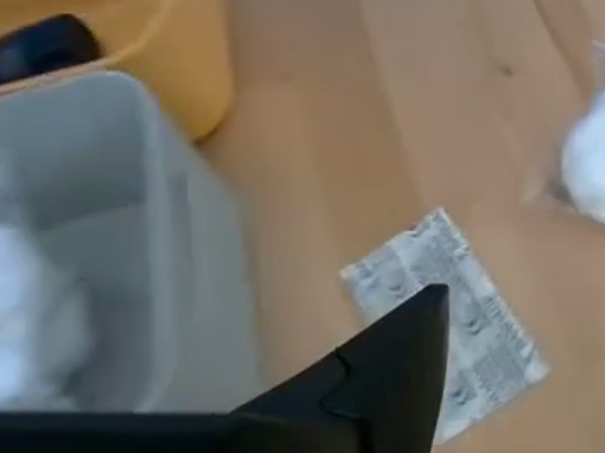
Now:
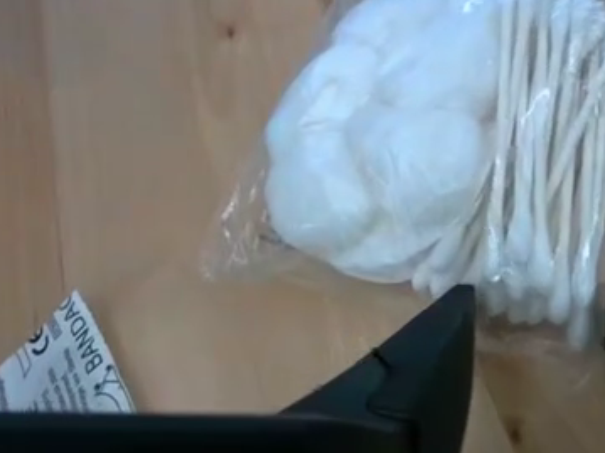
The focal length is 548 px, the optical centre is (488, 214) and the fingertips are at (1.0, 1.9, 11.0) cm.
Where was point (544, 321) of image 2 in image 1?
out of view
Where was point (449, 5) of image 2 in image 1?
out of view
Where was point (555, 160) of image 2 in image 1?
out of view
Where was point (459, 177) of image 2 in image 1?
out of view
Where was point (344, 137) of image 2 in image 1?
out of view
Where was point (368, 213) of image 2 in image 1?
out of view
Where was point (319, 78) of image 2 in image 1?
[603, 122]
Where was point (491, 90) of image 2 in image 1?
out of view
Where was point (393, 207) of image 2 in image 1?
out of view
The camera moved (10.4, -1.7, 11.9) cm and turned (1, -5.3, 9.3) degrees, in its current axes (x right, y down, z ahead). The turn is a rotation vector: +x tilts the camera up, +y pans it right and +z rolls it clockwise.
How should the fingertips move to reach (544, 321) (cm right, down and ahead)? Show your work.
Same point in image 1: out of view, so can't triangulate
Depth by eye ~ 11.1 cm
Right of the camera = (x - centre x) * depth / focal length = (544 - 488) * 11.1 / 548 = 1.1 cm
Down from the camera = (y - centre y) * depth / focal length = (321 - 214) * 11.1 / 548 = 2.2 cm
Offset = (right, down, depth) - fingertips = (1.1, 2.2, 11.1) - (1.0, 1.9, 11.0) = (0.1, 0.3, 0.1) cm
Would closing now pinch that exact spot? yes
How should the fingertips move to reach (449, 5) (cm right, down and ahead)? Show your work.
Same point in image 1: out of view, so can't triangulate
Depth by eye ~ 11.8 cm
Right of the camera = (x - centre x) * depth / focal length = (449 - 488) * 11.8 / 548 = -0.8 cm
Down from the camera = (y - centre y) * depth / focal length = (5 - 214) * 11.8 / 548 = -4.5 cm
Offset = (right, down, depth) - fingertips = (-0.8, -4.5, 11.8) - (1.0, 1.9, 11.0) = (-1.8, -6.4, 0.8) cm
Would closing now pinch that exact spot? no
